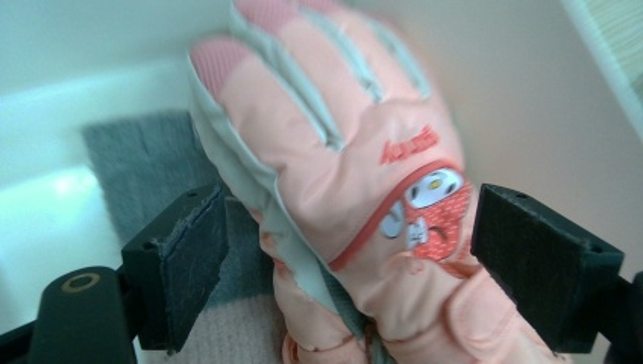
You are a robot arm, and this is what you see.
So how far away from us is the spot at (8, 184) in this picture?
16.3 cm
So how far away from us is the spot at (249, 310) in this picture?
18.6 cm
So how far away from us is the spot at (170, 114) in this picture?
19.5 cm
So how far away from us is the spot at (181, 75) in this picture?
20.1 cm
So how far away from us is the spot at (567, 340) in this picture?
6.8 cm
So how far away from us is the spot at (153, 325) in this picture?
6.8 cm
